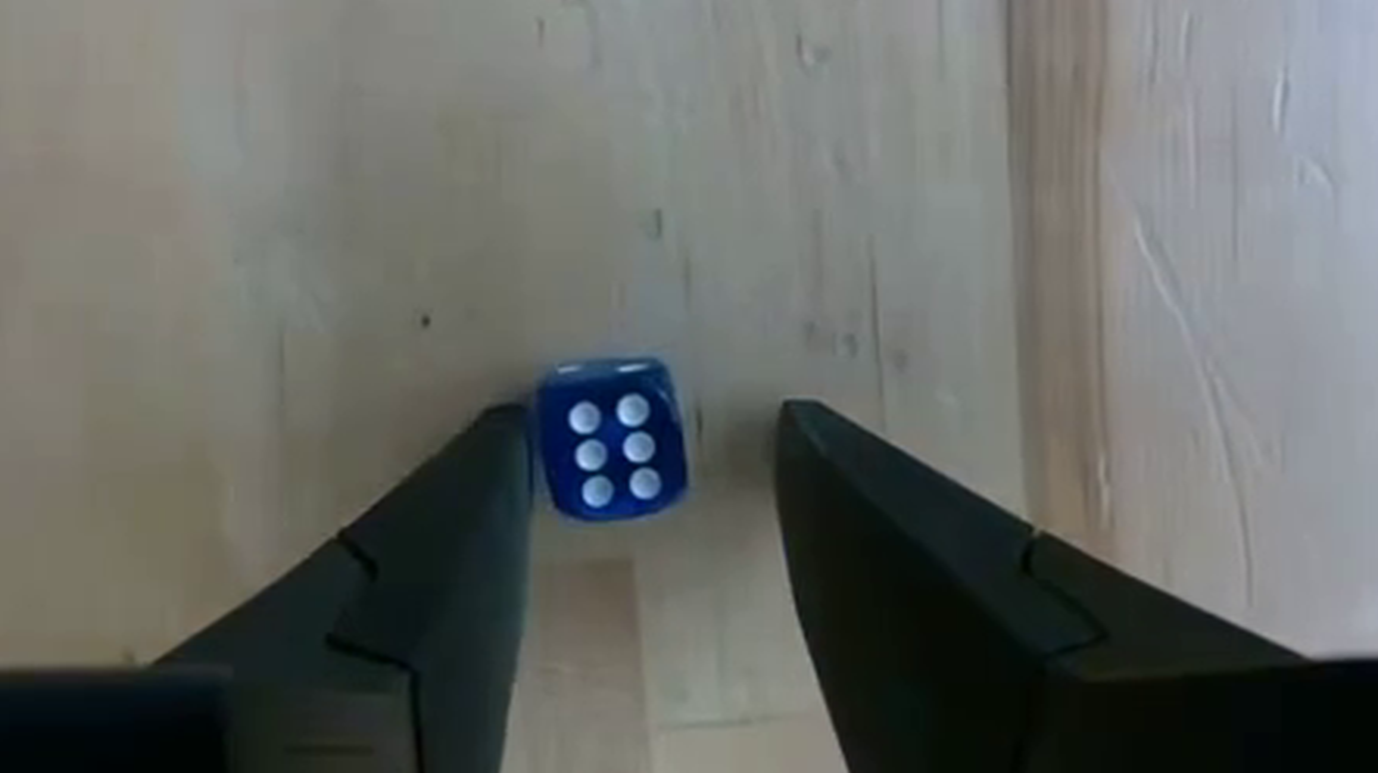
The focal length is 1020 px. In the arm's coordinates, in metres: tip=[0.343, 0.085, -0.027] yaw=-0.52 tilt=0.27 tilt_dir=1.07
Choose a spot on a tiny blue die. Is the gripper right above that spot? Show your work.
Tiny blue die: at (612, 437)
Spot straight below the gripper: (677, 462)
Error right in the picture: about -0.008 m
Error up in the picture: about 0.008 m
Picture right, in the arm's axes = (cos(yaw), sin(yaw)) = (cos(-0.52), sin(-0.52)) = (0.868, -0.497)
Picture up, in the arm's axes = (-sin(yaw), cos(yaw)) = (0.497, 0.868)
Move = error right * picture right + error up * picture up = -0.008 * (0.868, -0.497) + 0.008 * (0.497, 0.868) = (-0.003, 0.011) m
Goal = tip + move = (0.343, 0.085) + (-0.003, 0.011) = (0.340, 0.096) m
Distance to move = sqrt((-0.003)^2 + 0.011^2) = 0.011 m
Lined up (within 0.02 m)? 0.011 < 0.02, so yes
